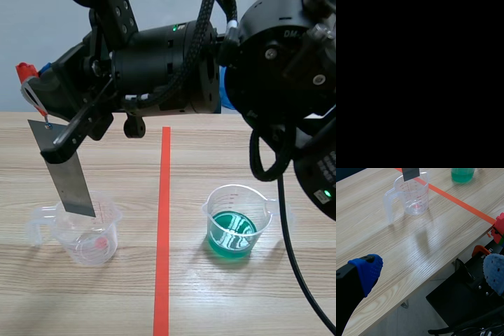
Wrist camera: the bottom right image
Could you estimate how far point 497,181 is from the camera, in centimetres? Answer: about 44.7 centimetres
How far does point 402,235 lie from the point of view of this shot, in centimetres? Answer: about 36.9 centimetres
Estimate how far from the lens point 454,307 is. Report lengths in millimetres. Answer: about 466 millimetres
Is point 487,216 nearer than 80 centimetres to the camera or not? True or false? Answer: true
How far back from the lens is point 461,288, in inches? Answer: about 19.4 inches
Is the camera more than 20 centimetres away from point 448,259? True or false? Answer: true
